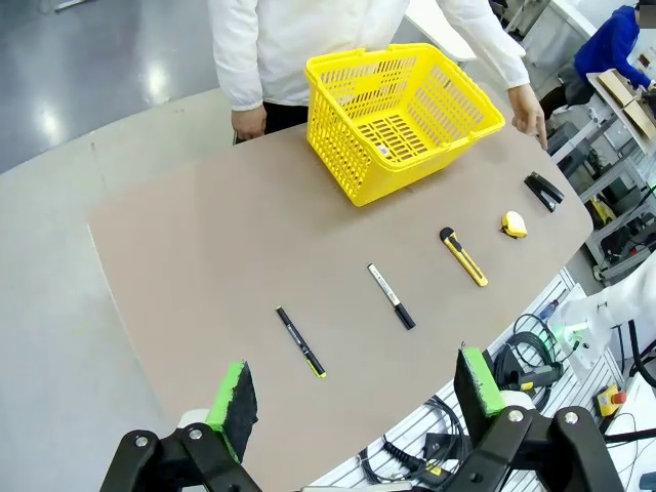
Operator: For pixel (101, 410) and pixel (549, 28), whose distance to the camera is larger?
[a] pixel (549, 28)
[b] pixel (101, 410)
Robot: a
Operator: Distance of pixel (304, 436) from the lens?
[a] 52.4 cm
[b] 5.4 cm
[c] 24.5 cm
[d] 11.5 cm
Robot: a
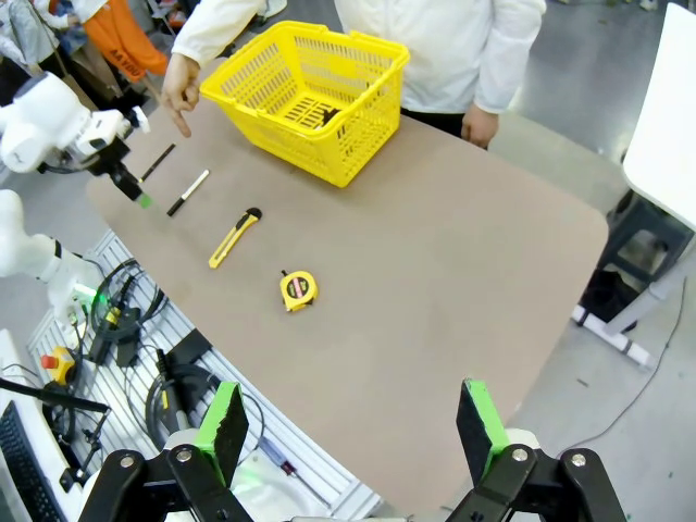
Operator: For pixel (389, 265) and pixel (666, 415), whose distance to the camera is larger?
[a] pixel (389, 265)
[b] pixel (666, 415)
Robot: b
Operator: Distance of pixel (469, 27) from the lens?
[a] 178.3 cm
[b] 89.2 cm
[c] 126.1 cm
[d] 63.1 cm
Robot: d
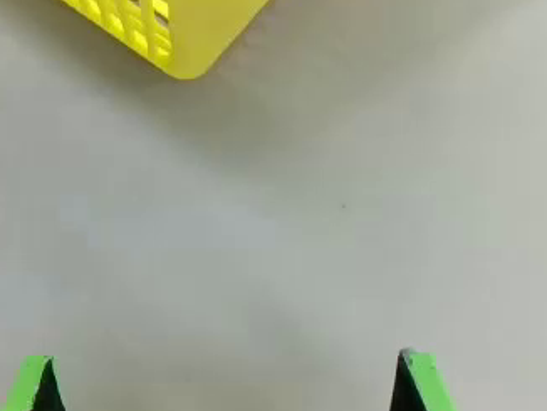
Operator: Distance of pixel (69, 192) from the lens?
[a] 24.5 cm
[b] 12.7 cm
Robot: a
